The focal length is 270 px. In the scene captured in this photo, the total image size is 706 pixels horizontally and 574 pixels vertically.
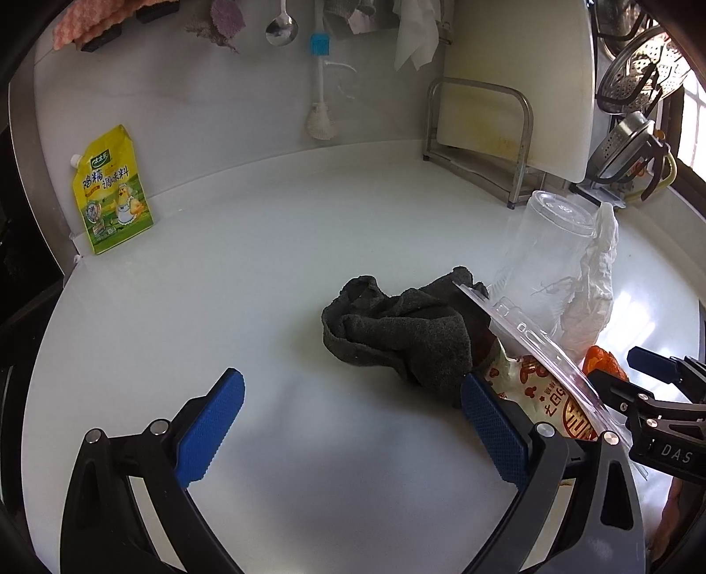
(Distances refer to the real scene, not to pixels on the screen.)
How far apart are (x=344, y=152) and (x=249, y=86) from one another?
19.5cm

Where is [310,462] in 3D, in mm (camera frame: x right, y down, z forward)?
(-22, 87, 121)

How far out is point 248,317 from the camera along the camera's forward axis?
0.19 meters

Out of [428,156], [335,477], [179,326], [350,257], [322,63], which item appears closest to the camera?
[335,477]

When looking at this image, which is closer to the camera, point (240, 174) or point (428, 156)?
point (240, 174)

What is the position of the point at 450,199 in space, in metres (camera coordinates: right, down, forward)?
(0.132, -0.130, 0.335)

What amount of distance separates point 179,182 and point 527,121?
49.4 cm

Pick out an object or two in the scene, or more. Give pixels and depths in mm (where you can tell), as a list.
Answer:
- upturned clear cup (547, 247)
- yellow seasoning pouch (112, 190)
- dark grey cloth (397, 331): 140 mm
- red-and-white snack bag (542, 397): 108 mm
- white counter (247, 282): 222 mm
- steel rack (516, 110): 240 mm

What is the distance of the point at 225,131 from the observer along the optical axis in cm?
31.2

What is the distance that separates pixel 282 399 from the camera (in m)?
0.15

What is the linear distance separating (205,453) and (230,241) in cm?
24.7

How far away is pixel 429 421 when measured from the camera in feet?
0.45

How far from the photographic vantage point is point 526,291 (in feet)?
0.51

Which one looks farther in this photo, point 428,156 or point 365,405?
point 428,156

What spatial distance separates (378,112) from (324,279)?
0.34 metres

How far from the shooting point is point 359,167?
425 millimetres

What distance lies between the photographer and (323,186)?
367mm

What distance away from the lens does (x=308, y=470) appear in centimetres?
11.8
